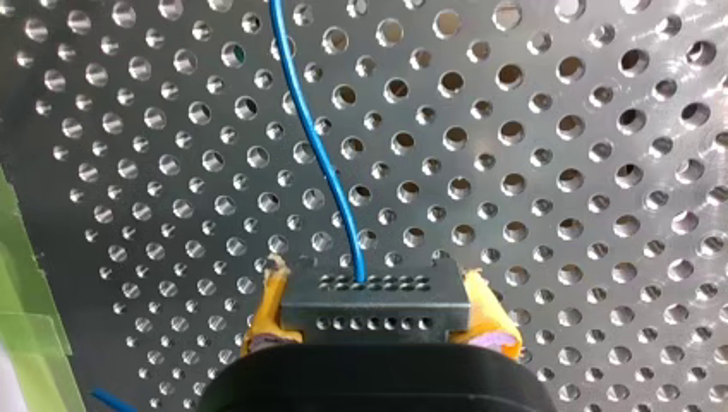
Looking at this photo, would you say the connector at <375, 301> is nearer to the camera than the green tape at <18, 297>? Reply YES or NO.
YES

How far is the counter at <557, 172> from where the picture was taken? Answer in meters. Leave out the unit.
0.193

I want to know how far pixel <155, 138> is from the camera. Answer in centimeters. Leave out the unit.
21.7

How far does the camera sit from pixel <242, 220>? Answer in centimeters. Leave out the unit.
22.5

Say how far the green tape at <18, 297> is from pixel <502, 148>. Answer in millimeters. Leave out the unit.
251

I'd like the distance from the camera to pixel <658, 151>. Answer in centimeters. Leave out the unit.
18.6

